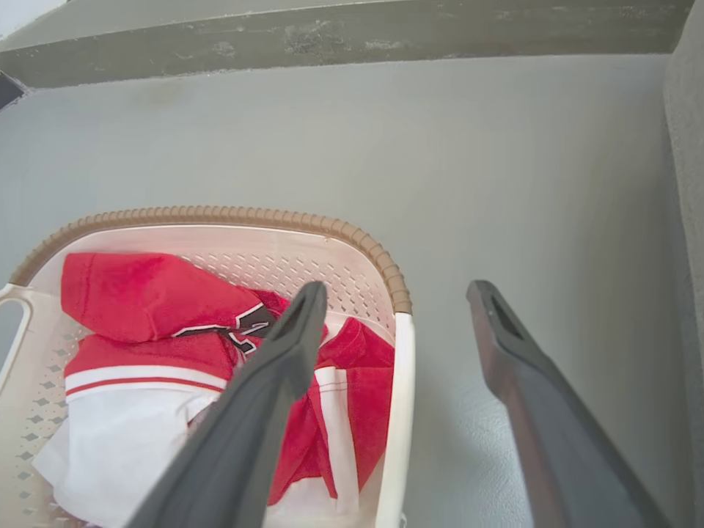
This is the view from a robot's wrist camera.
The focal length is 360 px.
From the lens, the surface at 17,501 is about 0.23 m away.
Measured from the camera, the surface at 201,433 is 0.07 m away.
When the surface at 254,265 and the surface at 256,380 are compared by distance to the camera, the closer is the surface at 256,380.
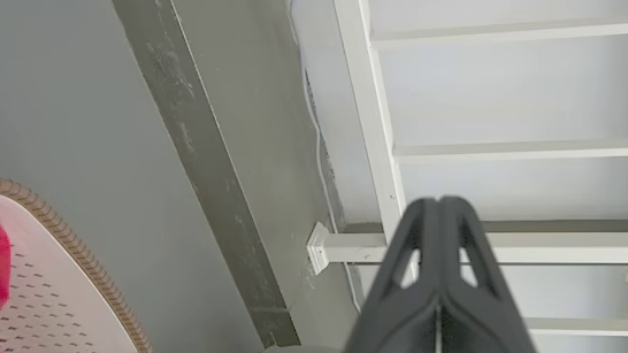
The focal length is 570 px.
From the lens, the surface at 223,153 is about 0.79 m away.
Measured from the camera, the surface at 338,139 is 1.14 m away.
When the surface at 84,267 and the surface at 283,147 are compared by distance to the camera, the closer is the surface at 84,267.
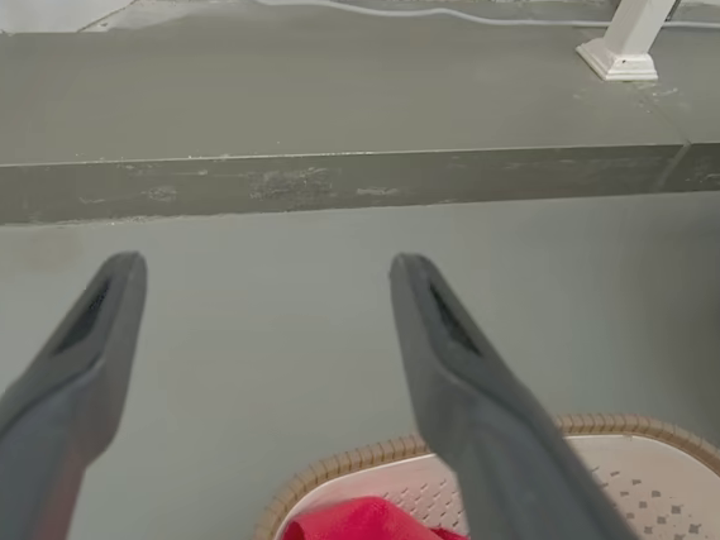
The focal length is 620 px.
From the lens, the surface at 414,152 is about 0.63 m away.
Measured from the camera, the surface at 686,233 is 0.72 m away.
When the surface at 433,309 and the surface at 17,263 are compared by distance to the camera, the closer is the surface at 433,309.
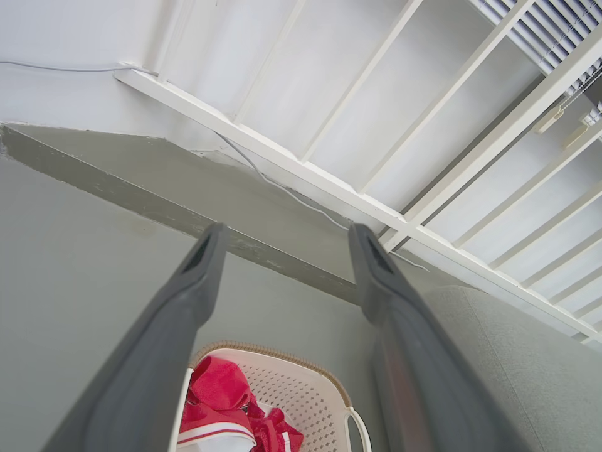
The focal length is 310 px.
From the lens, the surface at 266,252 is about 0.79 m away.
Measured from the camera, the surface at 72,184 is 0.64 m away.
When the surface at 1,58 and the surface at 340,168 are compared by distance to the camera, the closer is the surface at 1,58.
